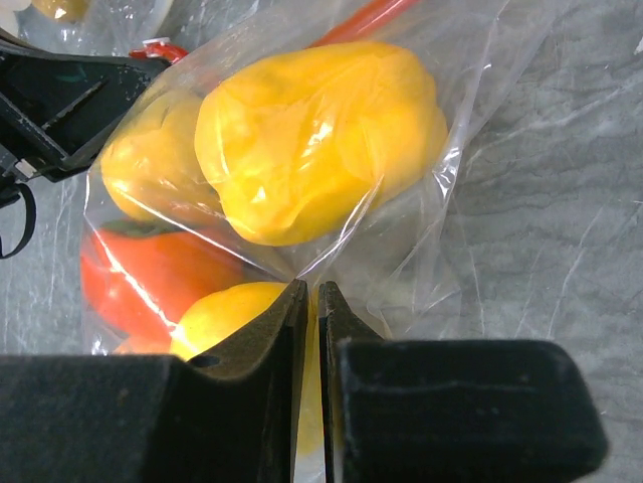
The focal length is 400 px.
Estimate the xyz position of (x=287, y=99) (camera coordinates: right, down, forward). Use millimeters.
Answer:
(-14, -47, 134)

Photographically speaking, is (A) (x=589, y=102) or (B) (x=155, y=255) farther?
(B) (x=155, y=255)

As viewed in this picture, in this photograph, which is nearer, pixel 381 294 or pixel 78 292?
pixel 381 294

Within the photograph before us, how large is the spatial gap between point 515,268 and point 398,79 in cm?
8.2

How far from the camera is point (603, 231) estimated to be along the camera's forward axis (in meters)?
0.132

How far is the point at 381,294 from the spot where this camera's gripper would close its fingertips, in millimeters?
47

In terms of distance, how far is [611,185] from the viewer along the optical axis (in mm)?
130

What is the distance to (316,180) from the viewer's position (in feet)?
0.436

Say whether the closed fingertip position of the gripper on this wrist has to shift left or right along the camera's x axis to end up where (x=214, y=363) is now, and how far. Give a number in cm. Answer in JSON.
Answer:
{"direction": "left", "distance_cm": 1.7}

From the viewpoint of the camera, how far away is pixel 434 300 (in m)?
0.170

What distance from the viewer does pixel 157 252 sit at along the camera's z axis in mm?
191

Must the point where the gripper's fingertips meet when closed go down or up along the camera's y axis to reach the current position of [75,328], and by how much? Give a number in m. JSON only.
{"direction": "down", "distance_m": 0.076}

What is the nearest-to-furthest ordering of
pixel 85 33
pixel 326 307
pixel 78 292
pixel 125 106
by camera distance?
pixel 326 307 → pixel 125 106 → pixel 85 33 → pixel 78 292

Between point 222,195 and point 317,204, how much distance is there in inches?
1.53

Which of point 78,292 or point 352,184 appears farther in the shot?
point 78,292

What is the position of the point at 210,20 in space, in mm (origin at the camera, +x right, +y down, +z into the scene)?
(-74, -136, 244)

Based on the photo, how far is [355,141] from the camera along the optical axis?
0.130 m

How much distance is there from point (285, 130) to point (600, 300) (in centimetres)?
12.2

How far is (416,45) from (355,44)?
0.040 m

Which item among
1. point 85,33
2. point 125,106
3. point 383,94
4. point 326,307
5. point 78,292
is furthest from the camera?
point 78,292

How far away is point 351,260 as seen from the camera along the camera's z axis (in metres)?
0.193

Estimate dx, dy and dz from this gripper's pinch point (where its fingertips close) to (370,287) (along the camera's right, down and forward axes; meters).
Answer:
(0.023, 0.006, 0.039)

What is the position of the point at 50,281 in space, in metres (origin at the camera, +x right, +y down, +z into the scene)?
(-0.311, 0.047, 0.436)

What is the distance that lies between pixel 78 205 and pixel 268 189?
0.328 meters

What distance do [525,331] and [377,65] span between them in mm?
111

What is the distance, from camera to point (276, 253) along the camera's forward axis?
19.8 cm

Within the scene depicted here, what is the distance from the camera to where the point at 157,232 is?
0.194 metres
